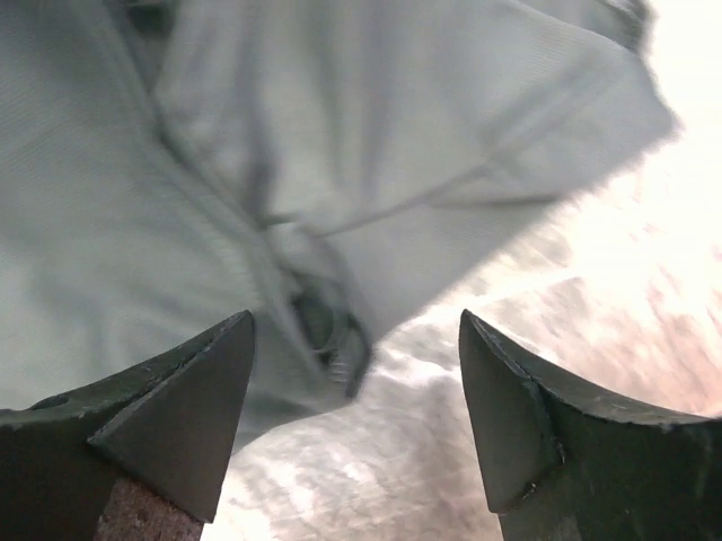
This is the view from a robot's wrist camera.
1. How far does the point at (422, 163) lie from the point of view of this shot? Use a full sentence.
From the viewpoint of this photo, the point at (422, 163) is 0.193 m away.
2. Check whether the distance from the camera to the point at (348, 65) exceeds 0.4 m.
No.
3. Which has more distance from the camera: the point at (667, 274) or the point at (403, 154)? Use a full sentence.
From the camera's viewpoint, the farther of the point at (403, 154) and the point at (667, 274) is the point at (667, 274).
4. I'm checking: the point at (291, 425) further than 0.42 m from the camera?
No.
5. From this vantage point, how far off is the point at (417, 214)? Use a full sentence.
In camera coordinates, the point at (417, 214) has a depth of 0.197 m.
6. the camera and the point at (153, 278) less than 0.41 m apart?
Yes.
